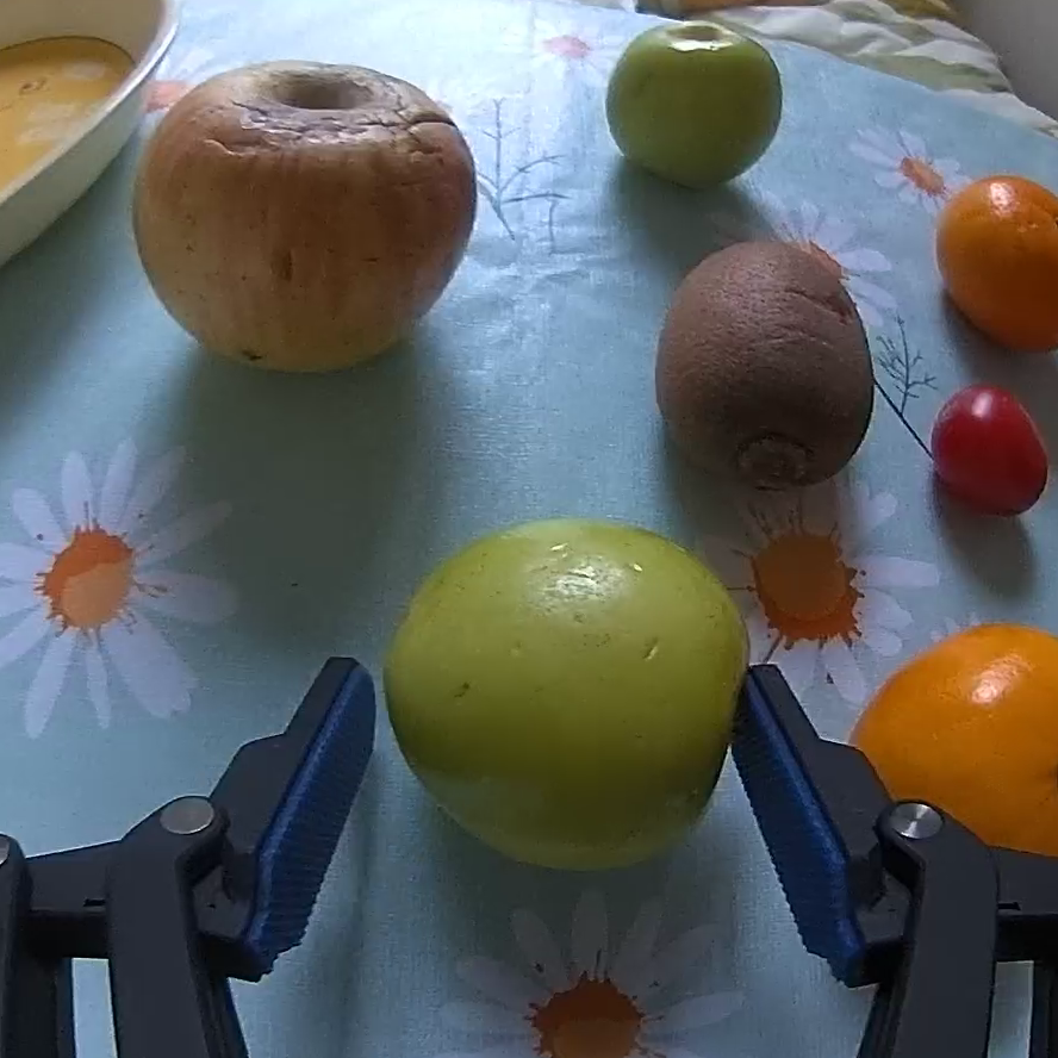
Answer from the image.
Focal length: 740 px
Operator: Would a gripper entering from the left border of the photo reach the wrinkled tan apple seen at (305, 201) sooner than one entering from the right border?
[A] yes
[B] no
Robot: [A] yes
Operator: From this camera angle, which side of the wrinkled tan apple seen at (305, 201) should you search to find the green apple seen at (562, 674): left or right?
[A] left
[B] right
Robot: [B] right
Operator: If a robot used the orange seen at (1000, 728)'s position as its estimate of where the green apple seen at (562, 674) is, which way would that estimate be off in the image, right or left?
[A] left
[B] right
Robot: [B] right
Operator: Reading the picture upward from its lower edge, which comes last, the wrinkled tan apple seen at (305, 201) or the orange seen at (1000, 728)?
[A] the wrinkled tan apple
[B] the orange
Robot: [A] the wrinkled tan apple
